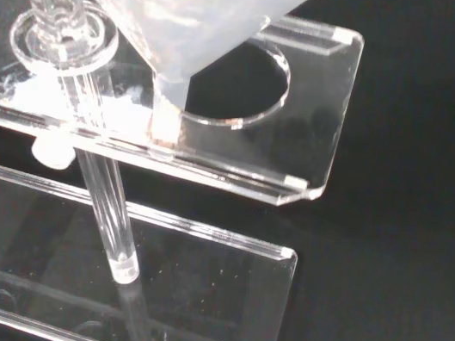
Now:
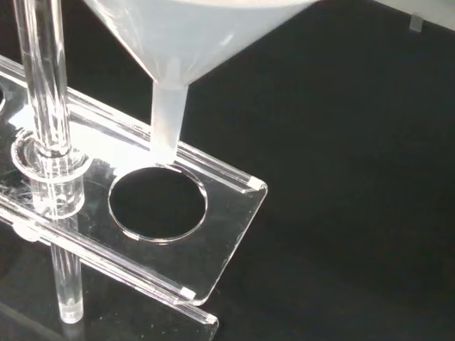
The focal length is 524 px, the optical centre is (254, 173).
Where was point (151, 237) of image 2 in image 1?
[226, 119]
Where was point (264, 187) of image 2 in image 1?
[358, 39]
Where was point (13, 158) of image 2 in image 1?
[12, 46]
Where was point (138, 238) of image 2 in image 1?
[208, 122]
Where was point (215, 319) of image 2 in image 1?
[292, 252]
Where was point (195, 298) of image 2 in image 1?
[309, 187]
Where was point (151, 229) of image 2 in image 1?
[222, 110]
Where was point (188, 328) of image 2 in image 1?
[263, 267]
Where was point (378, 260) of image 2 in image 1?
out of view
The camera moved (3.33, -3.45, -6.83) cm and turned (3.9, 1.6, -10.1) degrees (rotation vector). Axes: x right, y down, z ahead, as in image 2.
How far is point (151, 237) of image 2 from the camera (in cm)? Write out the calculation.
Match in image 1: (226, 119)
Lens distortion: small
Without the rotation = (226, 119) rotated by (-3.9, -1.6, 10.1) degrees = (218, 149)
Parallax in y = 149 - 237 = -88 px
Pixels from centre = 149 - 173 = -24 px
Depth = (focal length · move down - pixels from centre · move ahead) / parallax = (524 · (-3.45) - (-24) · (-6.83)) / (-88) = (-1807.8 - 163.92) / (-88) = -1971.72 / (-88) = 22.4 cm
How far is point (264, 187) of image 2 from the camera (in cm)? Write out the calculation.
Match in image 1: (358, 39)
Lens distortion: small
Without the rotation = (358, 39) rotated by (-3.9, -1.6, 10.1) degrees = (360, 95)
Parallax in x = 360 - 264 = 96 px
Pixels from centre = 360 - 254 = 106 px
Depth = (focal length · move right - pixels from centre · move ahead) / parallax = (524 · 3.33 - 106 · (-6.83)) / 96 = (1744.92 - (-723.98)) / 96 = 2468.9 / 96 = 25.7 cm
